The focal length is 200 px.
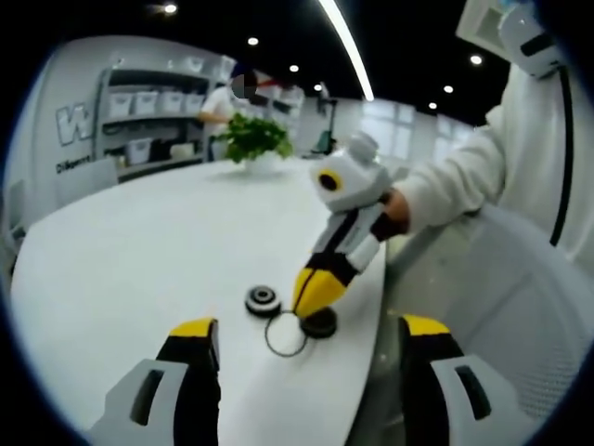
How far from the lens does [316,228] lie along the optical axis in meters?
0.455

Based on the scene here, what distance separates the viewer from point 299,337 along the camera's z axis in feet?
0.629

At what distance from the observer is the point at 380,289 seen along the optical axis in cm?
27.8

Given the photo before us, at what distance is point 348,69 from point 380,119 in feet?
5.092

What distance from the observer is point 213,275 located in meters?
0.263

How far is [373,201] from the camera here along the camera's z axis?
0.193 meters

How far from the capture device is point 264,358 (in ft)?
0.533

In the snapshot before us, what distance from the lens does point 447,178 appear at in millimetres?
234

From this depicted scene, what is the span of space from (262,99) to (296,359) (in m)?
3.853

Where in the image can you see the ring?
(285, 355)

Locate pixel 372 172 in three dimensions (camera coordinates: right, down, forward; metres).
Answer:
(0.069, -0.056, 0.184)

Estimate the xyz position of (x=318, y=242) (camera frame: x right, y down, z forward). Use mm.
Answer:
(17, 17, 228)

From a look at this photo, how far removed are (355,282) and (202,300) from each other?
22.1 cm

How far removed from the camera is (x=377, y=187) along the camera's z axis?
0.613ft

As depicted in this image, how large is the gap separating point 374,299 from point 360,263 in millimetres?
125

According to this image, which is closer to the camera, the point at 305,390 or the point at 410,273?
the point at 305,390

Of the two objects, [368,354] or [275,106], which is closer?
[368,354]

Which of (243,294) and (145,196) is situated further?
(145,196)

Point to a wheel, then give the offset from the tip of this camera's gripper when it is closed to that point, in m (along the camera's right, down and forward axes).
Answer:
(262, 299), offset (-0.051, 0.023, 0.095)
